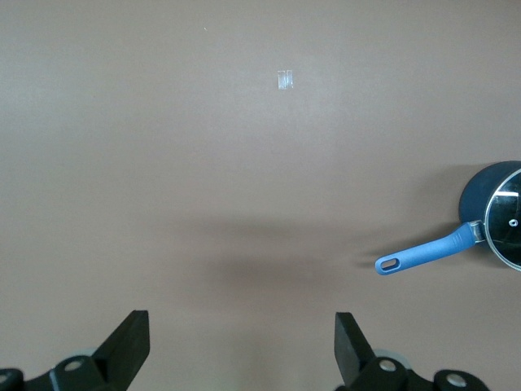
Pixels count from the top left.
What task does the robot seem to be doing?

It may be about to reach for the cookware, but a single photo doesn't make the task certain.

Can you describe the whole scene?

The camera looks onto a plain greyish-beige surface with soft shadows and a small pale mark near the top. At the right edge, partly out of view, is a dark blue pot with a glass lid and a lighter blue handle. Two black gripper fingers reach in from the bottom of the photo.

Looking at the image, is the handle near (424, 254) situated on the gripper's left or right?

right

tcp to the handle near (424, 254) along the approach axis, how far
Measure in metres. Digits only.

0.295

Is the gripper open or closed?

The gripper is open, with a wide gap between its two fingers.

